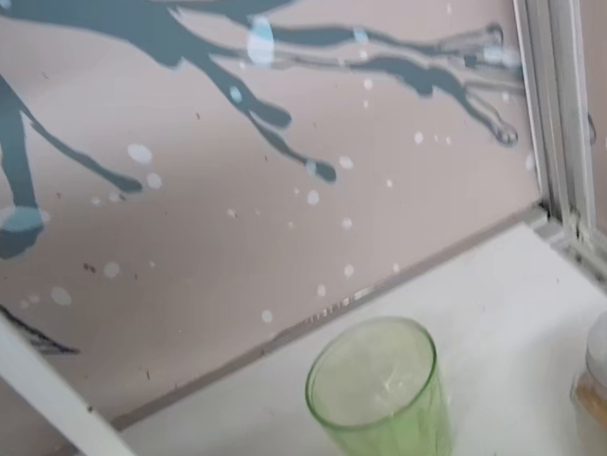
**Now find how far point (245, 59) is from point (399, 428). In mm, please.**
About 305 mm.

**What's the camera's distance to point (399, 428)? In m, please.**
Roughly 0.280 m.

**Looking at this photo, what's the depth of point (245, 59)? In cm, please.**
About 47.4 cm.

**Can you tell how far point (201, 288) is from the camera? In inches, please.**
The camera is 20.4 in from point (201, 288).

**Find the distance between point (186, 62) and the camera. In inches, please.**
18.4 in.

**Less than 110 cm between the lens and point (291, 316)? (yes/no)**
yes

